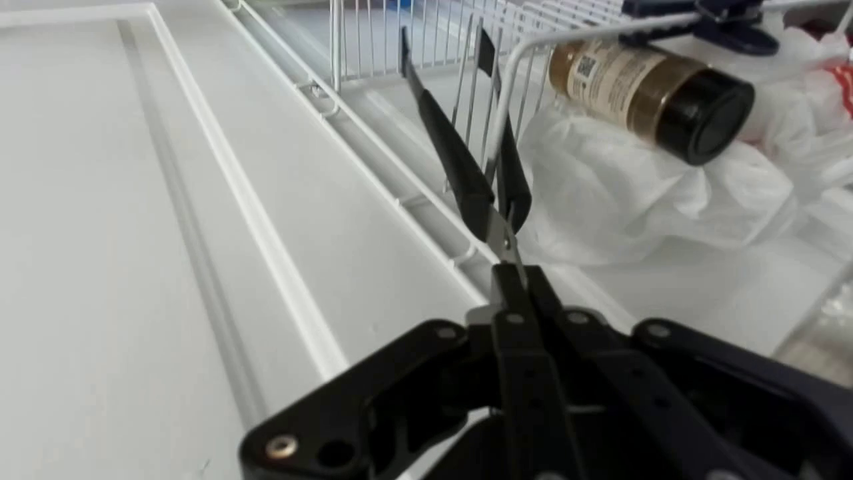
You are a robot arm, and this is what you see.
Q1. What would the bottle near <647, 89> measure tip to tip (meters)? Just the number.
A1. 0.108

